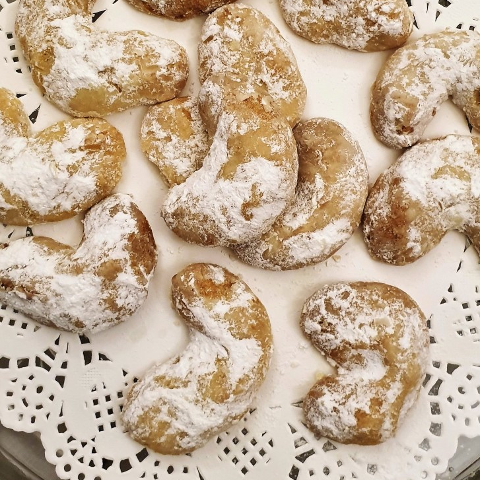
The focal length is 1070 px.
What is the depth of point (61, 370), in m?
0.401
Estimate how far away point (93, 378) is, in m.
0.401
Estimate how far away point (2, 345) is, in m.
0.400
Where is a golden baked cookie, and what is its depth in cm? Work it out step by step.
Location: (203, 364)
Opposite edges: (162, 451), (241, 280)
Apparent size = sqrt((241 - 162)^2 + (451 - 280)^2) = 188 px
Actual size ≈ 6.8 cm
Depth = focal length * actual size / apparent size = 1070 * 6.8 / 188 = 38.7 cm
